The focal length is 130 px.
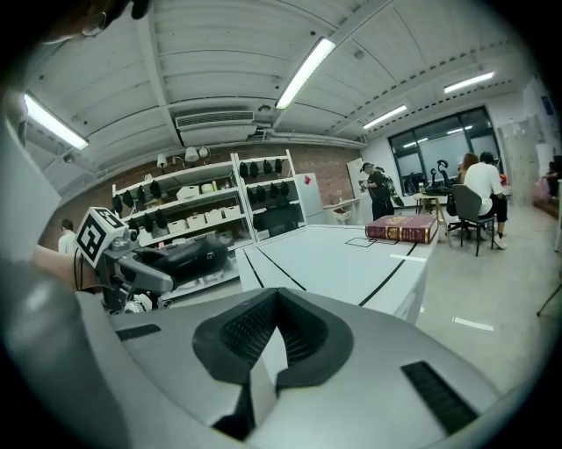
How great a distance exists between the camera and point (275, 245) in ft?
2.238

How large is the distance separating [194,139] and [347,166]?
431.2 cm

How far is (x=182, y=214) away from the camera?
2.106 meters

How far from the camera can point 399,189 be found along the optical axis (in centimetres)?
350.7

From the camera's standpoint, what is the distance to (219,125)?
6.215 feet

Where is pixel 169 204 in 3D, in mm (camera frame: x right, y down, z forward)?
(-1543, -254, 1540)

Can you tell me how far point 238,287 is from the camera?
6.019ft

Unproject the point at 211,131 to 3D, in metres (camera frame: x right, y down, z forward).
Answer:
(-1.184, -1.582, 1.865)

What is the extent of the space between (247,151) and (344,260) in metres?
3.041

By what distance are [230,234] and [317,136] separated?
3.125m

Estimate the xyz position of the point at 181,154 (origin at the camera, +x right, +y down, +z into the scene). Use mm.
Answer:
(-1967, -1360, 2115)

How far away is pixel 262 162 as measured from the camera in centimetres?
215.2

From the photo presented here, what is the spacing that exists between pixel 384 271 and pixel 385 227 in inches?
7.43

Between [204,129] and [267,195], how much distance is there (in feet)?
5.202

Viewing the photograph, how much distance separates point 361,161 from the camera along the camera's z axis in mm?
3474

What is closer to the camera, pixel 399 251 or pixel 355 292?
pixel 355 292

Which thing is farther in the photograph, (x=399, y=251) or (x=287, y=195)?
(x=287, y=195)

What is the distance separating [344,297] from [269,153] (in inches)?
128.08

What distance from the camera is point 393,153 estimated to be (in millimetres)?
3376

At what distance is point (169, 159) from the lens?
199.3cm

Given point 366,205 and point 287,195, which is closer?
point 287,195

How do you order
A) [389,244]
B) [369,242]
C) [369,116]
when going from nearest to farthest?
[389,244] → [369,242] → [369,116]

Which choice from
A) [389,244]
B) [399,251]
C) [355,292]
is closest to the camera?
[355,292]
